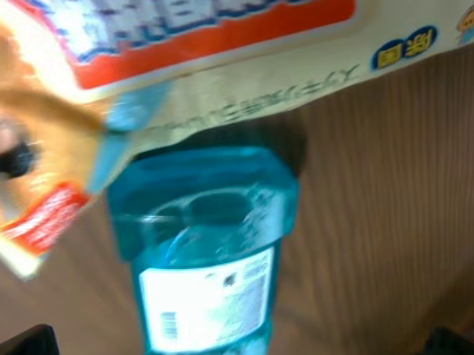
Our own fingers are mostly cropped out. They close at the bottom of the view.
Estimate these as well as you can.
<question>How far off are the gripper fingertips from the snack bag at (210, 34)?
a) 12 cm
b) 8 cm
c) 18 cm</question>
<answer>b</answer>
